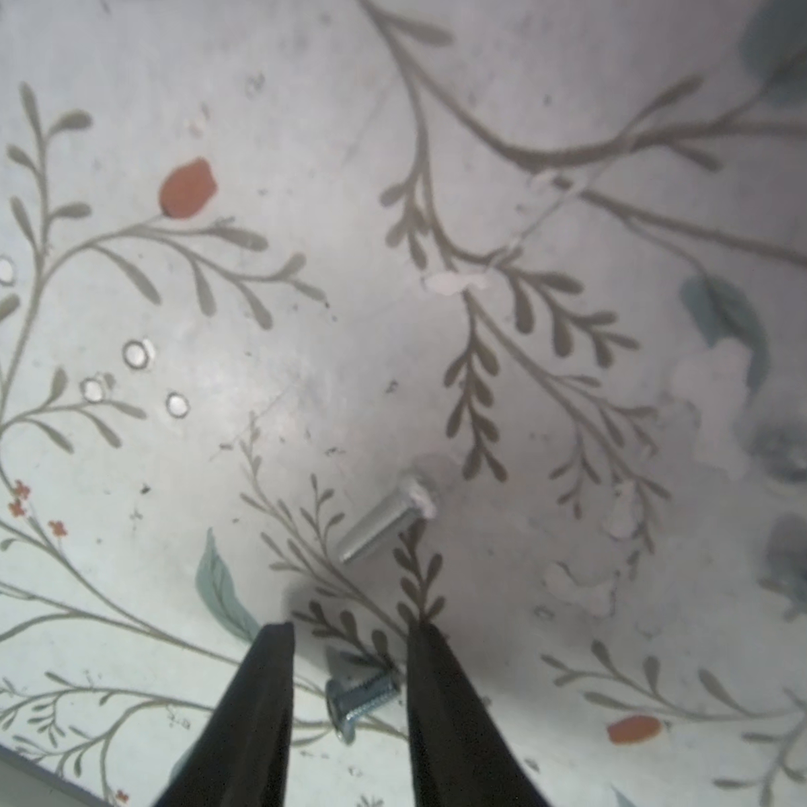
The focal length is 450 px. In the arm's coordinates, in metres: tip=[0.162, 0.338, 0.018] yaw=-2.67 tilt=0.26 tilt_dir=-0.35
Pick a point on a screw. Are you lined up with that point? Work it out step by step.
Screw: pixel (362, 699)
Spot straight below the gripper: (355, 634)
Error right in the image ≈ 0.003 m
Error up in the image ≈ -0.015 m
Image right, in the arm's axes = (cos(yaw), sin(yaw)) = (cos(-2.67), sin(-2.67)) = (-0.891, -0.454)
Image up, in the arm's axes = (-sin(yaw), cos(yaw)) = (0.454, -0.891)
Move = error right * image right + error up * image up = 0.003 * (-0.891, -0.454) + (-0.015) * (0.454, -0.891) = (-0.009, 0.012) m
New position = tip + move = (0.162, 0.338) + (-0.009, 0.012) = (0.153, 0.350) m
Distance to move = sqrt((-0.009)^2 + 0.012^2) = 0.015 m
Lined up (within 0.02 m)? 0.015 < 0.02, so yes
